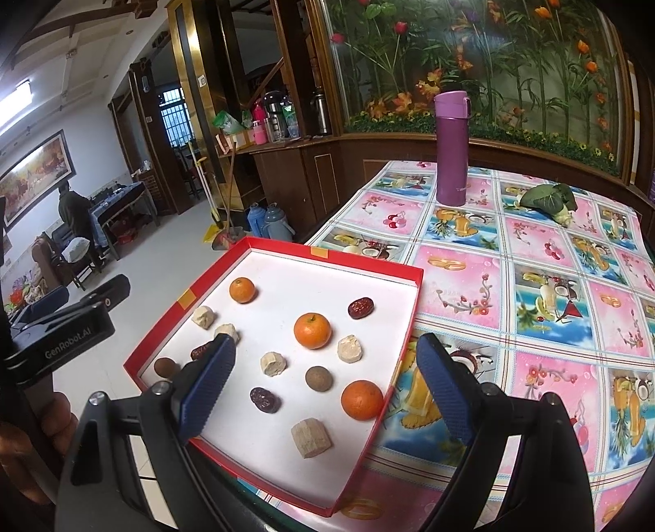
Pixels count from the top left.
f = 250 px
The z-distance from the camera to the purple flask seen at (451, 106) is 32.2 centimeters.
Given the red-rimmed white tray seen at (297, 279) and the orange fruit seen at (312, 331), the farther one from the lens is the red-rimmed white tray.
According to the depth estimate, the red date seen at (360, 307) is 25.9 centimeters from the camera.
